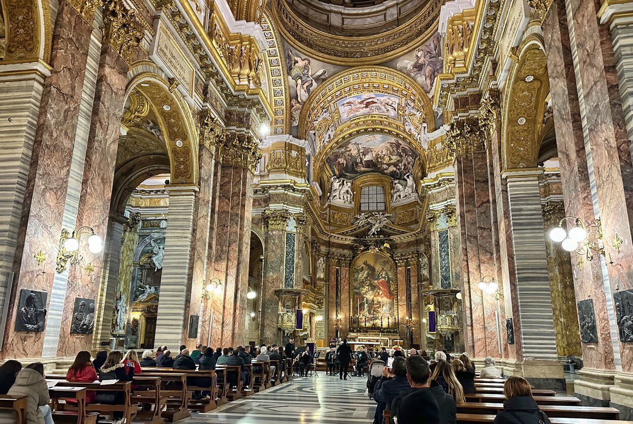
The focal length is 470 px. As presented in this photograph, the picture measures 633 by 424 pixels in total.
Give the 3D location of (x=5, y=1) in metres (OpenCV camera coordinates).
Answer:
(-5.23, -3.54, 7.94)

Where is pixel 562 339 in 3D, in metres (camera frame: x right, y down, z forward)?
(10.33, 5.36, 19.84)

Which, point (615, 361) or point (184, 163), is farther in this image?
point (184, 163)

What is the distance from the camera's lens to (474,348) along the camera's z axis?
45.6ft

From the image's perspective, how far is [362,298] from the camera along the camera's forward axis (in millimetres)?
35438

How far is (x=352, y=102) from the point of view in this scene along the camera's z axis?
3056 cm

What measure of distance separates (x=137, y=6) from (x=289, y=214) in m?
15.3

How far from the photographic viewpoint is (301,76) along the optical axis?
26906mm

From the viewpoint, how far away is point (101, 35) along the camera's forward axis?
31.3 ft

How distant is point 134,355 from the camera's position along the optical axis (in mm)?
8172

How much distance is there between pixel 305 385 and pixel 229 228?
226 inches

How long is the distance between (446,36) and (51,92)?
1301cm

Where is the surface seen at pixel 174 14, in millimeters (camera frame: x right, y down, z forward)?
(-3794, -5261, 12609)

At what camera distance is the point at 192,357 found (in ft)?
38.1

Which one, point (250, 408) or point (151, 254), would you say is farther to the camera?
point (151, 254)

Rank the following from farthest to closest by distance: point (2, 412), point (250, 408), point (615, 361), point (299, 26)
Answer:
point (299, 26) > point (250, 408) > point (615, 361) > point (2, 412)

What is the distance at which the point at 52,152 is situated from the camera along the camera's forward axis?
25.8 ft

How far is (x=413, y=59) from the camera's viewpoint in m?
26.2

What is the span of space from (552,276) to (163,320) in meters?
16.4

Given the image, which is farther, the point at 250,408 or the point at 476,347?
the point at 476,347

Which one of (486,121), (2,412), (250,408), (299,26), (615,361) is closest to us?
(2,412)

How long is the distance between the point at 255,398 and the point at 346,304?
24.0 m

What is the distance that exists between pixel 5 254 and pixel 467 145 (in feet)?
41.9
